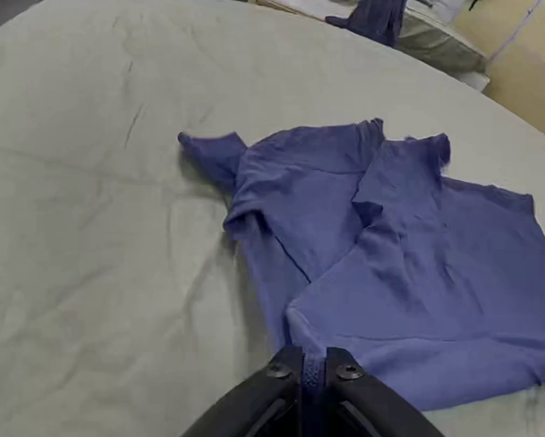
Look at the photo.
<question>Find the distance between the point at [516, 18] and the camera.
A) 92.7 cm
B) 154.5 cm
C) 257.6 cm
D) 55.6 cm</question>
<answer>B</answer>
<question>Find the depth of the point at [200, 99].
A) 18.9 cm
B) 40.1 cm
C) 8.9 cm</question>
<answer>B</answer>
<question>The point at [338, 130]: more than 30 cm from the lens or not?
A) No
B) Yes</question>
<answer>B</answer>
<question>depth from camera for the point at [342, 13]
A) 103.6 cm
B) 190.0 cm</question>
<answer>A</answer>
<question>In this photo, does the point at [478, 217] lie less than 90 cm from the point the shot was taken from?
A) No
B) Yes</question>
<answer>B</answer>
